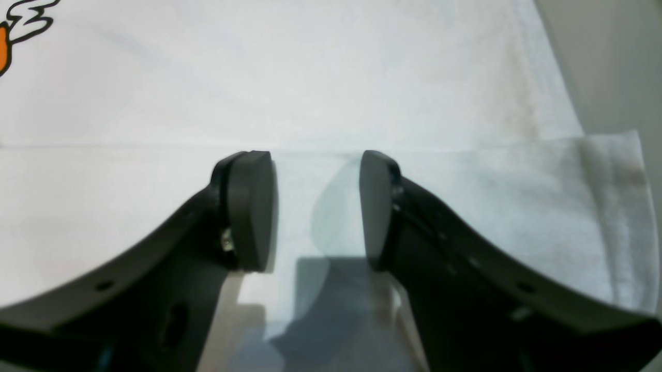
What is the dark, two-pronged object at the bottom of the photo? A robotic or hand-held gripper.
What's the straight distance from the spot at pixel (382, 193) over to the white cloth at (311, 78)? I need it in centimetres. around 8.7 cm
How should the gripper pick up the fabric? It should close its fingers gently on a fold or edge of the fabric and lift slowly.
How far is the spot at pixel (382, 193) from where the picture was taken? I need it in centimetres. around 9.0 cm
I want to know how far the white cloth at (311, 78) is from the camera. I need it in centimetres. around 14.8 cm
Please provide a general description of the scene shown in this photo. A black two-fingered gripper reaches in from the bottom of the view, with its fingers apart. Beneath it, pale fabric lies across a flat surface, and part of an orange design with black outlines is visible at the upper left. A plain greyish surface can be seen at the upper right.
